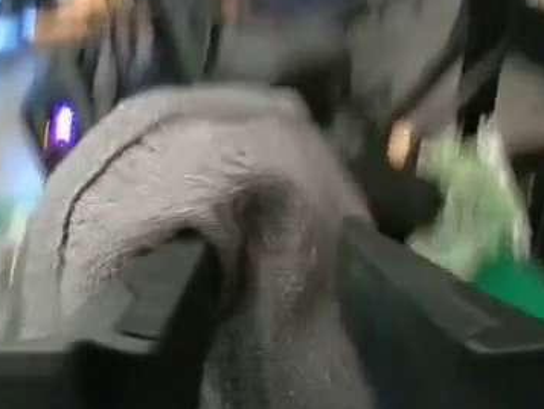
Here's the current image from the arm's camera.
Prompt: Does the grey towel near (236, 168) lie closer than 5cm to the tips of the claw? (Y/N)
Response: Y

